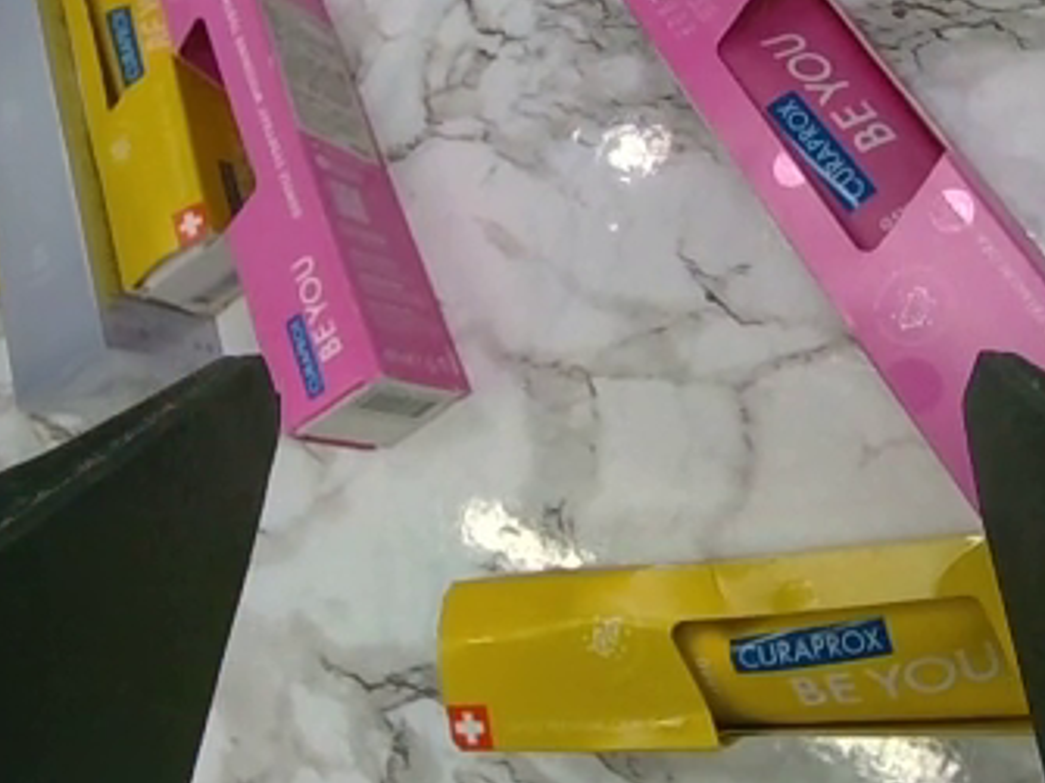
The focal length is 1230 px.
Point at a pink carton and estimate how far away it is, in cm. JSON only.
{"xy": [937, 279], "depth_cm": 23.7}
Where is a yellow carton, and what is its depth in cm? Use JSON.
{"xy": [837, 637], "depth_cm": 23.2}
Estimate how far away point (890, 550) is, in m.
0.226
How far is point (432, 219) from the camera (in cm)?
34.1
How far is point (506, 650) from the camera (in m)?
0.254
